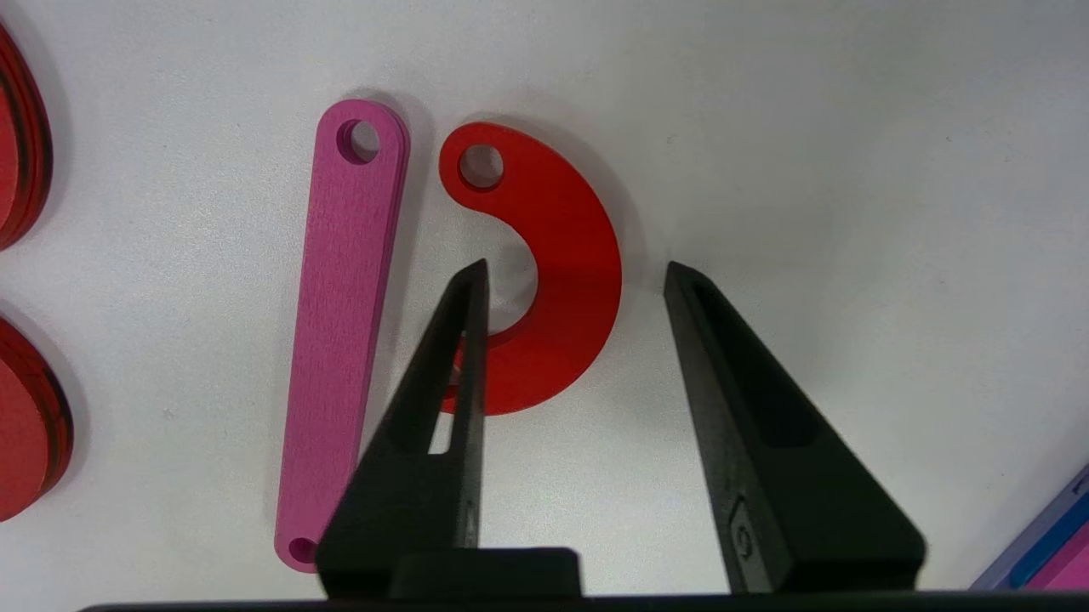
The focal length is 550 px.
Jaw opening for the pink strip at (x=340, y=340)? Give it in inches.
0.8 in
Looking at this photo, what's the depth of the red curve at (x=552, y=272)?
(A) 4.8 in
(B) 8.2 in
A
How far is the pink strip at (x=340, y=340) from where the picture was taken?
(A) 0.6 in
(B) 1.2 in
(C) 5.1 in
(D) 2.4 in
C
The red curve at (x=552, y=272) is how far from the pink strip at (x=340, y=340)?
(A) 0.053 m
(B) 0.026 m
A
